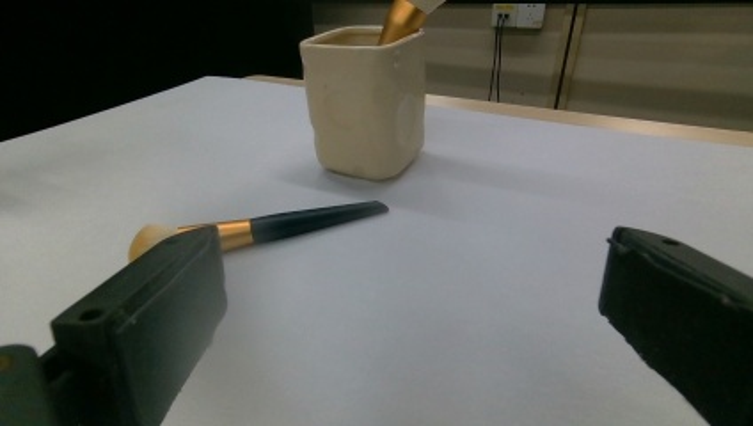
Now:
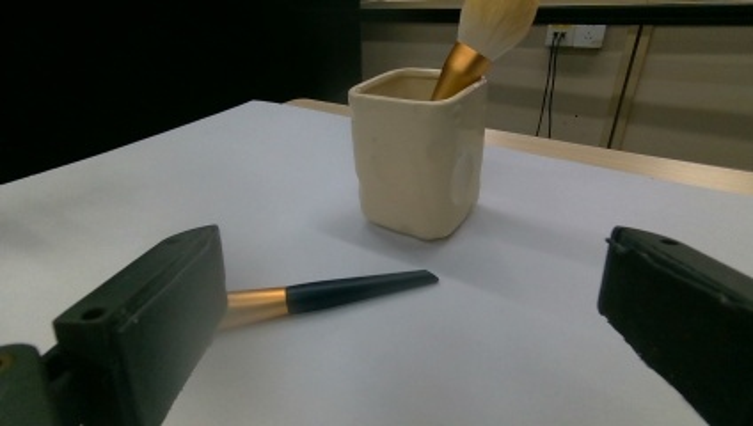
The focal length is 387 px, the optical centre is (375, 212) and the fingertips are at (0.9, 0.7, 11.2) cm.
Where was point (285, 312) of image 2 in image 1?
[250, 241]
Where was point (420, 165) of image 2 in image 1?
[367, 107]
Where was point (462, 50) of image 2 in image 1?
[401, 5]
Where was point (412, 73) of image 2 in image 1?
[358, 30]
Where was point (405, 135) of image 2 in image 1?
[353, 79]
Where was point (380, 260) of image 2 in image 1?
[336, 198]
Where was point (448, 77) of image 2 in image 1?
[389, 29]
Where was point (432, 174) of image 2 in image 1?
[378, 115]
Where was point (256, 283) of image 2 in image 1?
[221, 219]
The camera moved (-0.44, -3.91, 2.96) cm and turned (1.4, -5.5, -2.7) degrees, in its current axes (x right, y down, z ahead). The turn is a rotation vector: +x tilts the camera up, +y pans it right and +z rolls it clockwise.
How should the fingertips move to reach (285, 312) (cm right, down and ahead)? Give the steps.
Same point in image 1: (250, 241)
Lens distortion: small
Corrected for the turn = (250, 241) rotated by (-1.4, 5.5, 2.7) degrees = (288, 245)
Disparity in y = 245 - 312 = -67 px
Pixels from centre = 245 - 212 = 33 px
Depth = (focal length * move down - pixels from centre * move ahead) / disparity = (387 * (-3.91) - 33 * 2.96) / (-67) = (-1513.17 - 97.68) / (-67) = -1610.85 / (-67) = 24.0 cm
Right of the camera = (x - centre x) * depth / focal length = (285 - 375) * 24.0 / 387 = -5.6 cm
Down from the camera = (y - centre y) * depth / focal length = (312 - 212) * 24.0 / 387 = 6.2 cm
From the fingertips = (right, down, depth) - fingertips = (-5.6, 6.2, 24.0) - (0.9, 0.7, 11.2) = (-6.5, 5.5, 12.8) cm
Between the fingers? no
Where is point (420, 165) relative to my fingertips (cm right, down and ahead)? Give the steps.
Same point in image 1: (367, 107)
Lens distortion: small
Corrected for the turn = (367, 107) rotated by (-1.4, 5.5, 2.7) degrees = (409, 117)
Disparity in y = 117 - 165 = -48 px
Pixels from centre = 117 - 212 = -95 px
Depth = (focal length * move down - pixels from centre * move ahead) / disparity = (387 * (-3.91) - (-95) * 2.96) / (-48) = (-1513.17 - (-281.2)) / (-48) = -1231.97 / (-48) = 25.7 cm
Right of the camera = (x - centre x) * depth / focal length = (420 - 375) * 25.7 / 387 = 3.0 cm
Down from the camera = (y - centre y) * depth / focal length = (165 - 212) * 25.7 / 387 = -3.1 cm
From the fingertips = (right, down, depth) - fingertips = (3.0, -3.1, 25.7) - (0.9, 0.7, 11.2) = (2.1, -3.8, 14.5) cm
Between the fingers? no
